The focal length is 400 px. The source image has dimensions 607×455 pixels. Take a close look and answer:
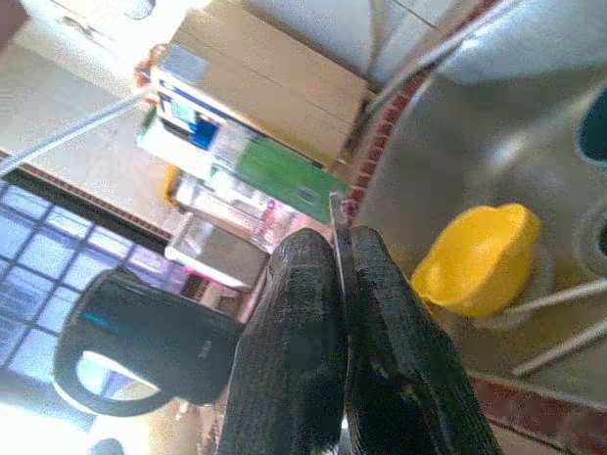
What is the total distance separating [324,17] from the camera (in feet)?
1.749

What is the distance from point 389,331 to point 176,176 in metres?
0.992

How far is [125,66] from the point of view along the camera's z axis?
2.981 ft

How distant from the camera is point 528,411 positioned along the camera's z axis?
12.7 cm

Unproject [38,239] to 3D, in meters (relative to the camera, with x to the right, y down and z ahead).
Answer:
(-0.807, 0.036, 1.198)

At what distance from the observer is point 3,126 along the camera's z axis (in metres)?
1.035

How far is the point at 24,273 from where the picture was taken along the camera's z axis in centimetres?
120.8

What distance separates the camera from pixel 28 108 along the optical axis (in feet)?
3.397

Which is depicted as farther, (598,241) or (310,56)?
(310,56)

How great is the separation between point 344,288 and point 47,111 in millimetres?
1228

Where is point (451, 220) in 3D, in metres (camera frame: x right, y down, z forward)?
(0.175, -0.008, 0.463)

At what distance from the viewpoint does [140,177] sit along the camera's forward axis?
43.72 inches

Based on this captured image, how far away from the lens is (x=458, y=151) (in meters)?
0.463

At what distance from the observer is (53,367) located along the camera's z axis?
584 millimetres

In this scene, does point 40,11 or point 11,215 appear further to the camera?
point 11,215

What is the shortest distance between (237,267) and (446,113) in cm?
54.2

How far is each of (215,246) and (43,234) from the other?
2.309ft

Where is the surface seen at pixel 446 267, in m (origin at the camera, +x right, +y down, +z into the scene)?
(0.149, 0.042, 0.410)

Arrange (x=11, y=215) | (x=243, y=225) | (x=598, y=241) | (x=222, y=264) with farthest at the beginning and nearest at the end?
(x=11, y=215) > (x=243, y=225) > (x=222, y=264) > (x=598, y=241)

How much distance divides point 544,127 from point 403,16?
0.215 meters

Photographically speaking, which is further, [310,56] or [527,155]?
[310,56]

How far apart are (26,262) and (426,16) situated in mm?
1290

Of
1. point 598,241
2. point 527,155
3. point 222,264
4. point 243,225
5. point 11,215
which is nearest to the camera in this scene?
point 598,241
